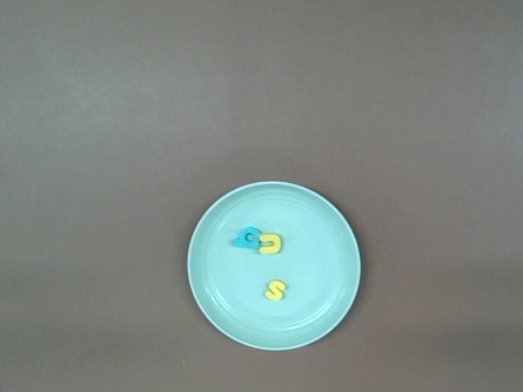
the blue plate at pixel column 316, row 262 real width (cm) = 19.8
